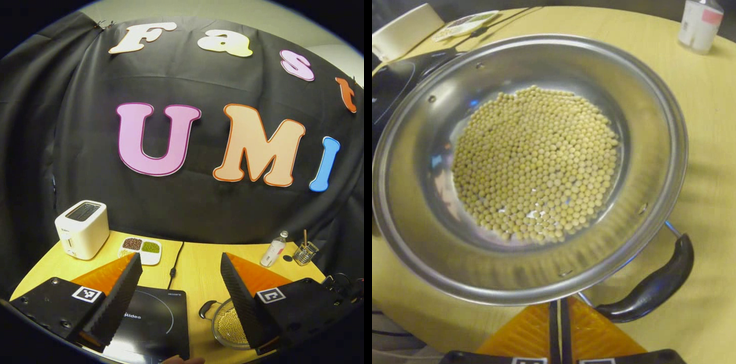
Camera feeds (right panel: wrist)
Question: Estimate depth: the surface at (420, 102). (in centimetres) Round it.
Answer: Approximately 20 cm.

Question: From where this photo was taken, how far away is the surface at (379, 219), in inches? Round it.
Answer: It's 6 in away.

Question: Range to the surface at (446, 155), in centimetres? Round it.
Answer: It's roughly 23 cm from the lens.

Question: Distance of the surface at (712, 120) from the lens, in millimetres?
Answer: I'd say 218 mm.

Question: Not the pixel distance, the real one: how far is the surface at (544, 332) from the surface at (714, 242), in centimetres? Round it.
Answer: It's about 18 cm.

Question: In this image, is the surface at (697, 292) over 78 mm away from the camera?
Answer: yes

